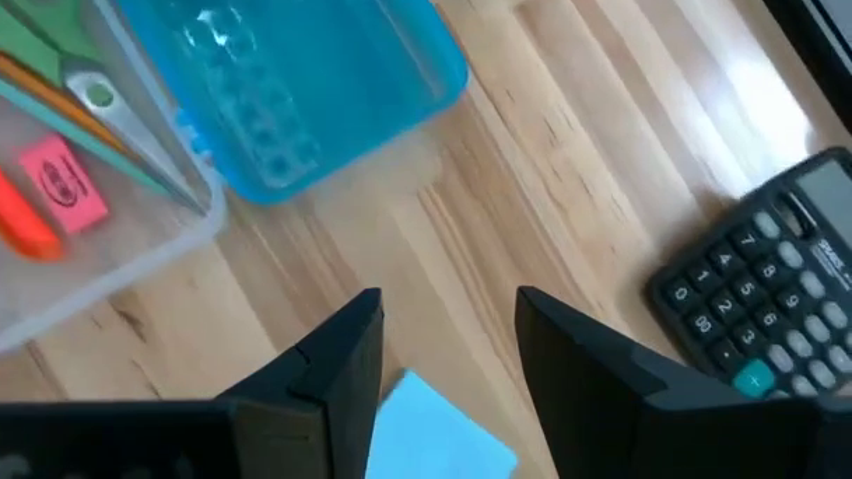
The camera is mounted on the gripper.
fingers to the red eraser located at (x=63, y=184) forward along the tool axis ... 11 cm.
the blue lid located at (x=309, y=60) L/R of the jaws ... Left.
wrist-cam fingertip alignment to the red eraser located at (x=63, y=184) ... 18 cm to the left and 0 cm up.
